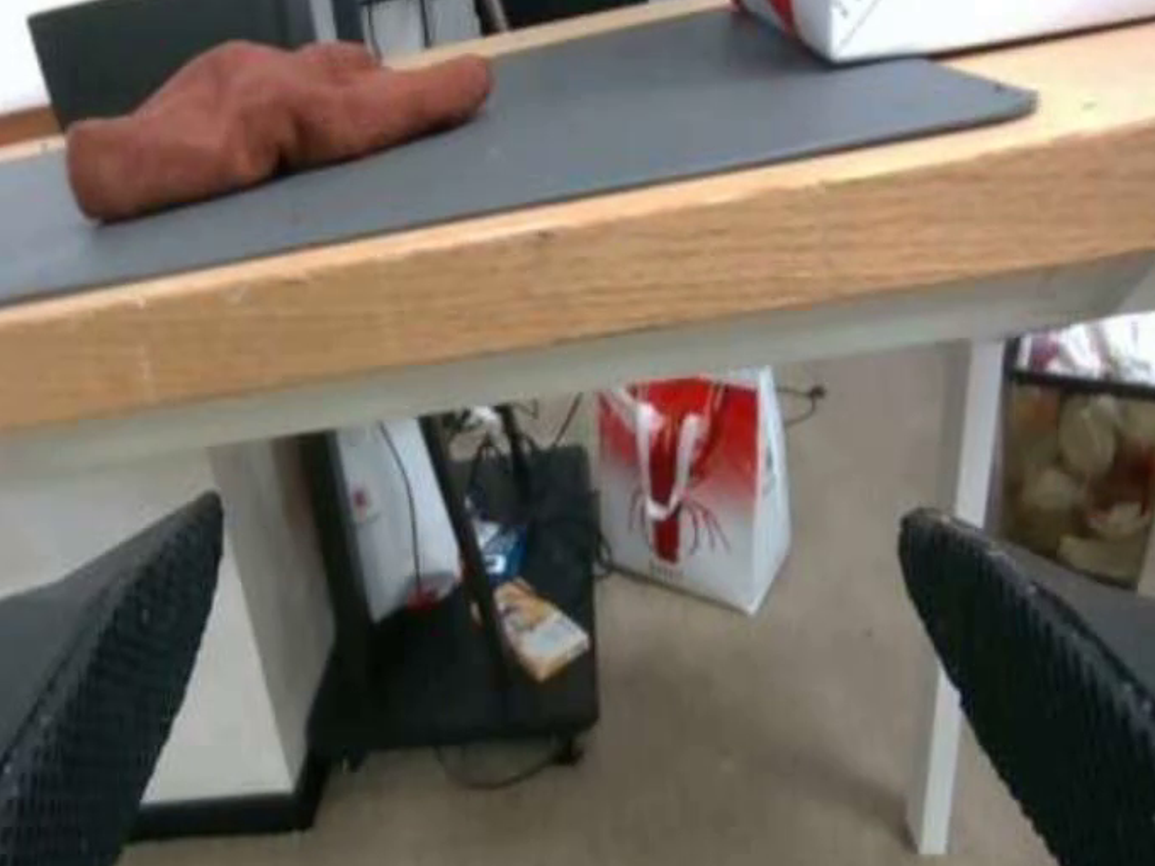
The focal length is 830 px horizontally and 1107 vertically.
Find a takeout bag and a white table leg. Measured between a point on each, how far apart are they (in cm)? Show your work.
Takeout bag: at (692, 447), depth ~ 125.9 cm
White table leg: at (970, 421), depth ~ 76.4 cm
Gap across the image ~ 13.7 cm
Depth gap = 125.9 - 76.4 = 49.5 cm
Straight-line distance = sqrt(gap across the image**2 + depth gap**2) = sqrt(13.7**2 + 49.5**2) = 51.4 cm
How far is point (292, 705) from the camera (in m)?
1.147
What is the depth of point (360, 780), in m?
1.210
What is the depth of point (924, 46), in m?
0.262
